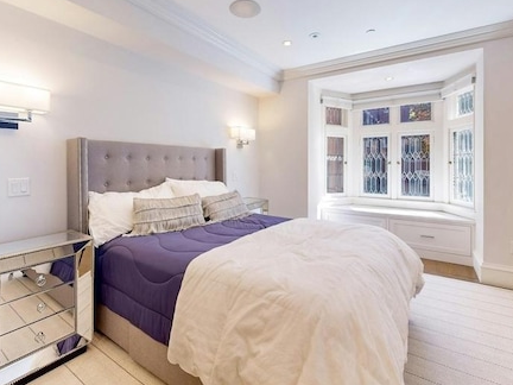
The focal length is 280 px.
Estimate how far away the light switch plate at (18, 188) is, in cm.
200.6
